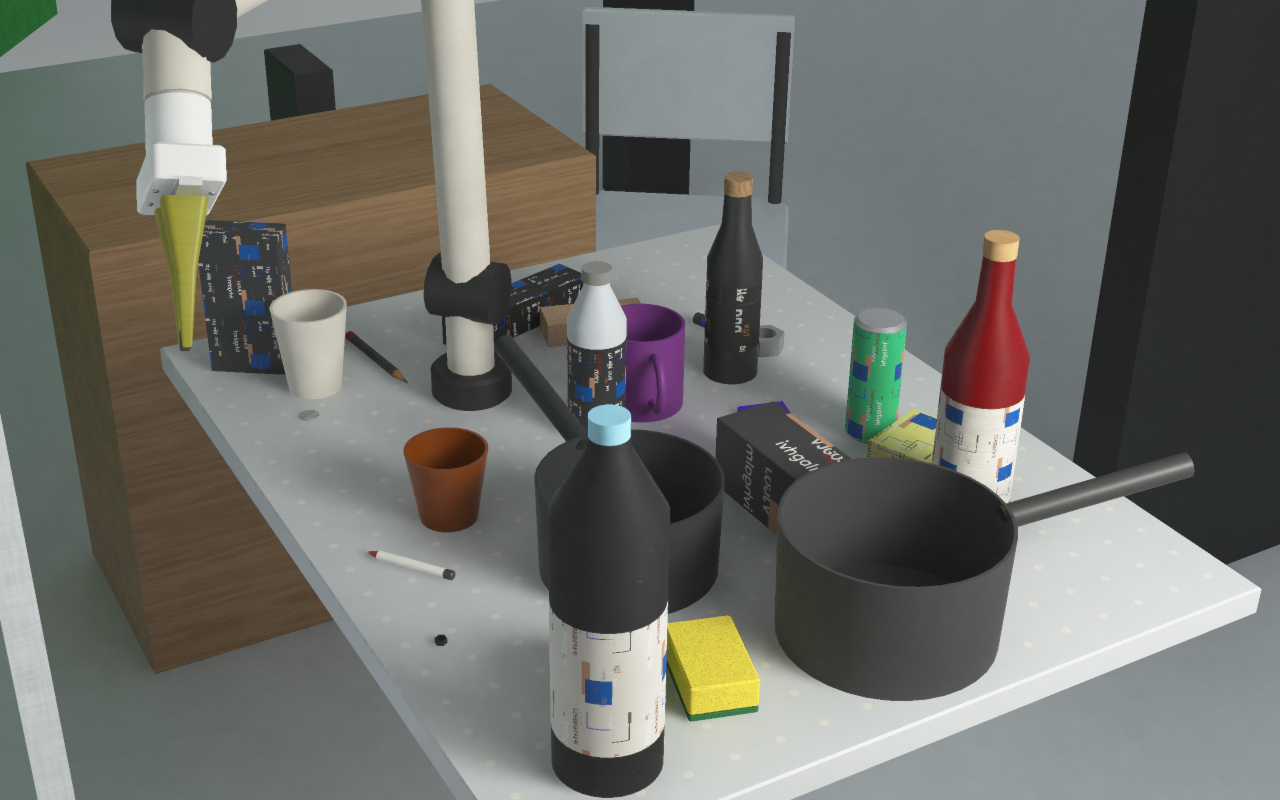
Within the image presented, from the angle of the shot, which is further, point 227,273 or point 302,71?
point 302,71

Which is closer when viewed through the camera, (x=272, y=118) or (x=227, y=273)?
(x=227, y=273)

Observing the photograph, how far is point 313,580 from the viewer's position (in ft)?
5.191

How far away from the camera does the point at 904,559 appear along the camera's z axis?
5.167 feet

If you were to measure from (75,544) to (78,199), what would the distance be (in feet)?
2.710

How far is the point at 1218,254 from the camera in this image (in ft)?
9.276

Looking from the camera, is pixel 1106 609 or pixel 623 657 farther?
pixel 1106 609

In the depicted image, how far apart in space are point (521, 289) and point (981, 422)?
644mm

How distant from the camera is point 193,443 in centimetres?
276.3

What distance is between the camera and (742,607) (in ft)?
5.012

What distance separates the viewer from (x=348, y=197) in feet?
8.957

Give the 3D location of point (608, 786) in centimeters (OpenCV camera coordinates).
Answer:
(-2.4, 29.3, 130.7)

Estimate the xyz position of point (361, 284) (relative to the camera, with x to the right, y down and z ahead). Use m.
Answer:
(-0.451, -0.187, 2.789)

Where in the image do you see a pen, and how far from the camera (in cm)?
[413, 564], 156.6 cm

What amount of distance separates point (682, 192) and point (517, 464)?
310.6 cm

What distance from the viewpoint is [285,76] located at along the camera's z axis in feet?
13.891

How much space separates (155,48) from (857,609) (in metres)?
0.699

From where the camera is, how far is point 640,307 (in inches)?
72.48
